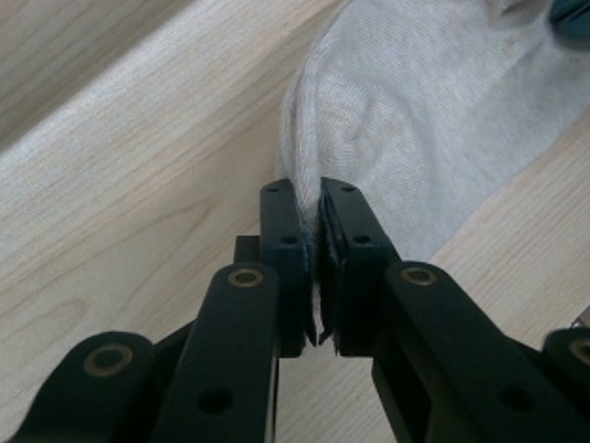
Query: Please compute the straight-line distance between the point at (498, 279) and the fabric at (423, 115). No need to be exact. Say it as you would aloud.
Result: Seven centimetres.
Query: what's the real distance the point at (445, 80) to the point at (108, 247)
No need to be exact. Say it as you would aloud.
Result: Twelve centimetres.
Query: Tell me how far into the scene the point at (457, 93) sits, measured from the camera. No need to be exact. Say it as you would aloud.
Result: Fourteen centimetres.
